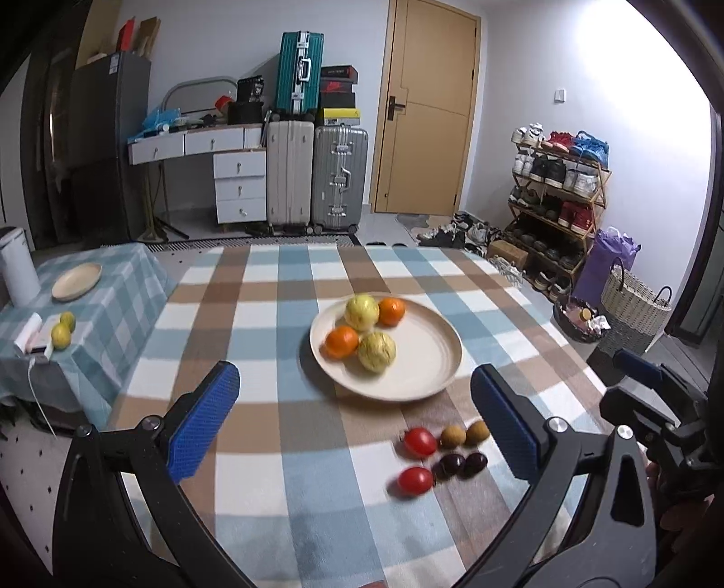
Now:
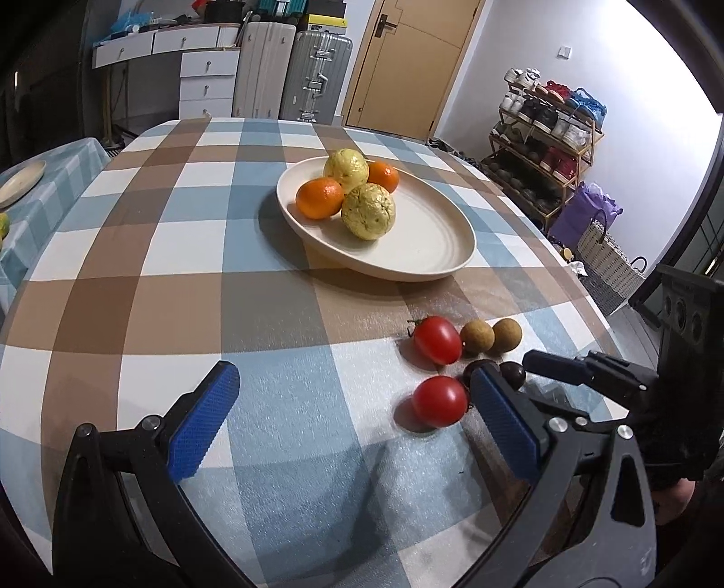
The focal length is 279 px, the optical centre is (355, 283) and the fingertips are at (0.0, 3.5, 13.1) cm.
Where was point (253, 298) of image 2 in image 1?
[299, 419]
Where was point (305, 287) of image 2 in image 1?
[333, 410]
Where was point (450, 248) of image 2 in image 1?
[445, 364]
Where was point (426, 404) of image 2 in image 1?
[406, 483]
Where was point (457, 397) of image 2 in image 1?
[425, 479]
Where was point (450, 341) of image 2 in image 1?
[427, 444]
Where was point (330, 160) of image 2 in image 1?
[348, 306]
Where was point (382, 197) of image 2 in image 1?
[383, 344]
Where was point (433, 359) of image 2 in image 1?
[416, 454]
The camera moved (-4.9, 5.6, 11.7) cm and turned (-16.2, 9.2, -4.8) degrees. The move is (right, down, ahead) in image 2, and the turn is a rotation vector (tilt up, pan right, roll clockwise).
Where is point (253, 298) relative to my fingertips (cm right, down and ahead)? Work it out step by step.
Match in image 1: (299, 419)
Lens distortion: too large to triangulate
Depth by eye ~ 20.3 cm
Right of the camera ~ -7.8 cm
Down from the camera ~ 1.1 cm
From the fingertips = (right, down, depth) - fingertips = (-7.8, 1.1, 20.3) - (0.0, 3.5, 13.1) = (-7.8, -2.4, 7.2) cm
Between the fingers? no
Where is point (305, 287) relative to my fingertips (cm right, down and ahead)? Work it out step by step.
Match in image 1: (333, 410)
Lens distortion: too large to triangulate
Depth by eye ~ 22.5 cm
Right of the camera = (x - centre x) * depth / focal length = (305 - 355) * 22.5 / 279 = -4.0 cm
Down from the camera = (y - centre y) * depth / focal length = (287 - 283) * 22.5 / 279 = 0.3 cm
From the fingertips = (right, down, depth) - fingertips = (-4.0, 0.3, 22.5) - (0.0, 3.5, 13.1) = (-4.0, -3.2, 9.4) cm
Between the fingers? no
